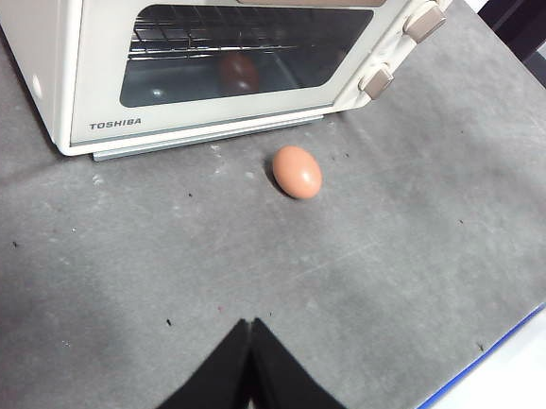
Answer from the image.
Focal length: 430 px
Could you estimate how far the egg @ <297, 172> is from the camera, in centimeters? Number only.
42.9
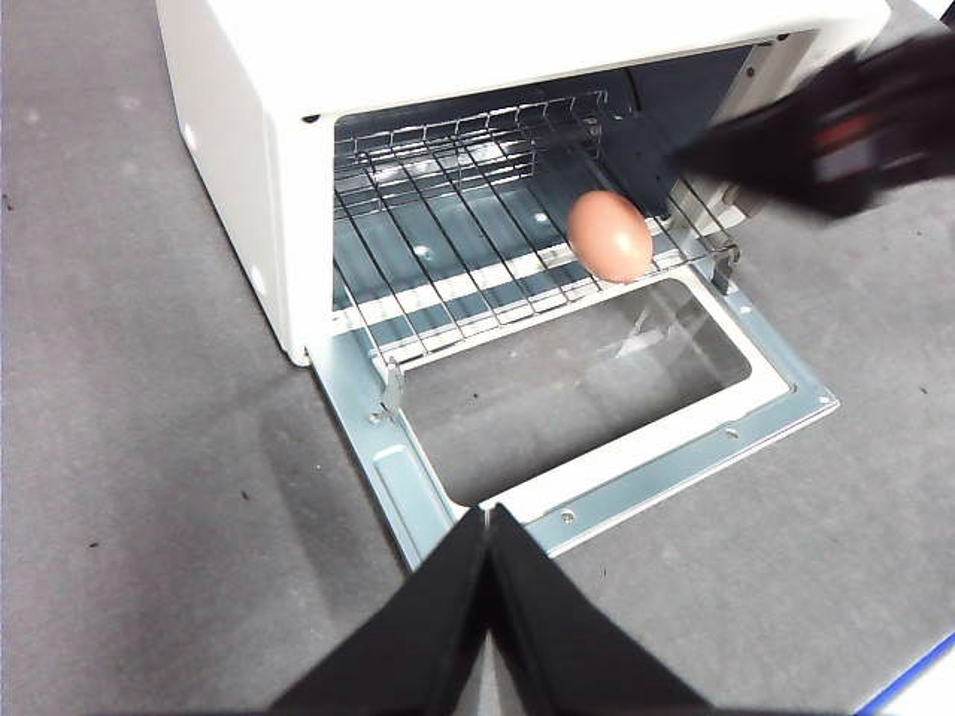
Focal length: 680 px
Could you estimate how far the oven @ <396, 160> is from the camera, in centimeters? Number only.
50.9
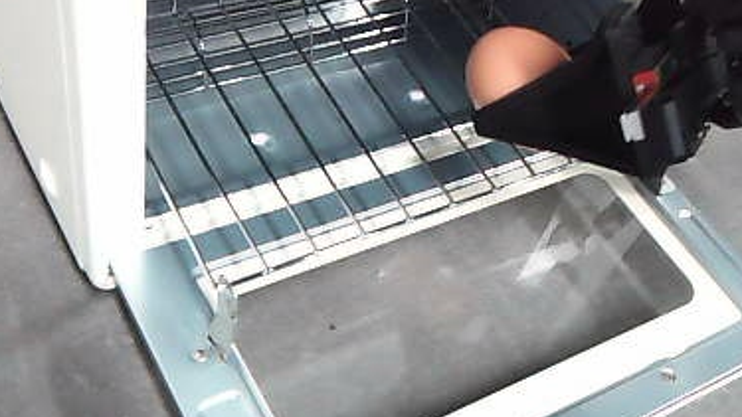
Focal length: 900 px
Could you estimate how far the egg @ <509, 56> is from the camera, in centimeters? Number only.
42.0
